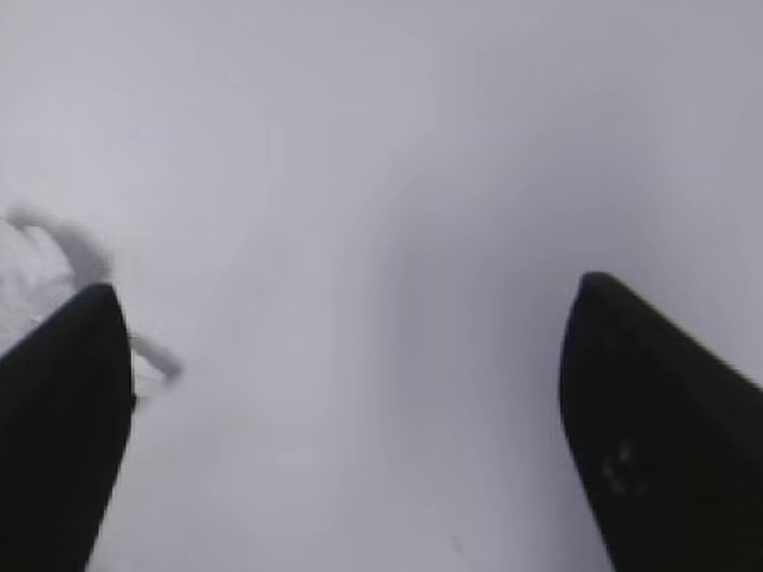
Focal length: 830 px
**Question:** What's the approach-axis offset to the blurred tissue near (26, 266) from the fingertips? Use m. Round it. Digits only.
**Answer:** 0.19

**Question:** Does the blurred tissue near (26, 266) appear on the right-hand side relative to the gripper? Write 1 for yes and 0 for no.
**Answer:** 0

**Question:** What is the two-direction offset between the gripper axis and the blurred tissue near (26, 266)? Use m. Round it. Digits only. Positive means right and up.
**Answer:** [-0.13, -0.10]

